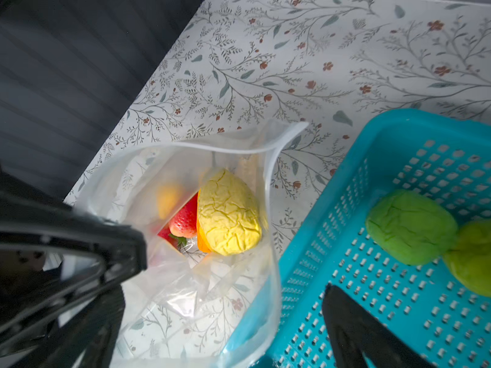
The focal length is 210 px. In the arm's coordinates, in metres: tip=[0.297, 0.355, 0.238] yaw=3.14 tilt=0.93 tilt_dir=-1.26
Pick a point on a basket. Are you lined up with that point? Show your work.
Basket: at (462, 162)
Where the gripper would land if lowered vertically: (283, 279)
Error right in the image ≈ 0.180 m
Error up in the image ≈ 0.093 m
Image right, in the arm's axes = (cos(yaw), sin(yaw)) = (cos(3.14), sin(3.14)) = (-1.000, 0.002)
Image up, in the arm's axes = (-sin(yaw), cos(yaw)) = (-0.002, -1.000)
Move = error right * image right + error up * image up = 0.180 * (-1.000, 0.002) + 0.093 * (-0.002, -1.000) = (-0.180, -0.093) m
New position = tip + move = (0.297, 0.355) + (-0.180, -0.093) = (0.117, 0.262) m
Distance to move = sqrt((-0.180)^2 + (-0.093)^2) = 0.203 m
Lined up (within 0.02 m)? 0.203 >= 0.02, so no
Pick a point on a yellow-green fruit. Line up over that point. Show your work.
Yellow-green fruit: at (411, 226)
Where the gripper would land if lowered vertically: (283, 279)
Error right in the image ≈ 0.132 m
Error up in the image ≈ 0.045 m
Image right, in the arm's axes = (cos(yaw), sin(yaw)) = (cos(3.14), sin(3.14)) = (-1.000, 0.002)
Image up, in the arm's axes = (-sin(yaw), cos(yaw)) = (-0.002, -1.000)
Move = error right * image right + error up * image up = 0.132 * (-1.000, 0.002) + 0.045 * (-0.002, -1.000) = (-0.132, -0.045) m
New position = tip + move = (0.297, 0.355) + (-0.132, -0.045) = (0.165, 0.310) m
Distance to move = sqrt((-0.132)^2 + (-0.045)^2) = 0.139 m
Lined up before moving (within 0.02 m)? 0.139 >= 0.02, so no
